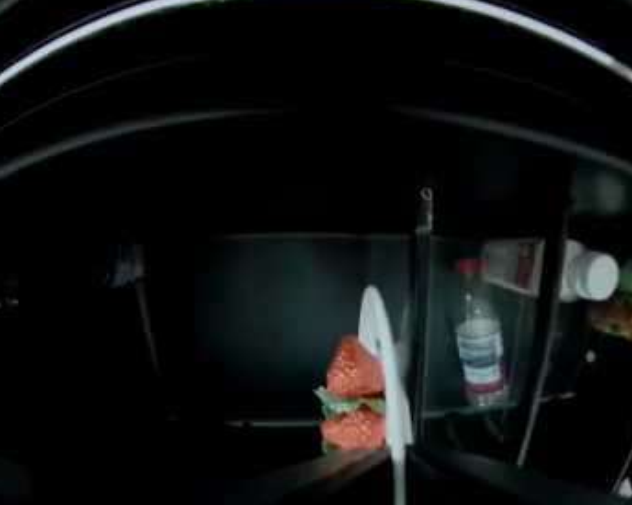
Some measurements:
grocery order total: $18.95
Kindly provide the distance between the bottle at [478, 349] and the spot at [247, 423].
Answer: approx. 35.9 cm
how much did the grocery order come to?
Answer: $18.95
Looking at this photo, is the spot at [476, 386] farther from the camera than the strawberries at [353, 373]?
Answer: yes
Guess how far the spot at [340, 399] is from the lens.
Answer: approx. 13.9 cm
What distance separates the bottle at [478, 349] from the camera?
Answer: approx. 30.9 cm
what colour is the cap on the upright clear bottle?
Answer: red
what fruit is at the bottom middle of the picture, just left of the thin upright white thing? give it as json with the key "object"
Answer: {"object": "strawberries"}
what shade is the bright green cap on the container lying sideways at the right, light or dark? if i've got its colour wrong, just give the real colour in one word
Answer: white
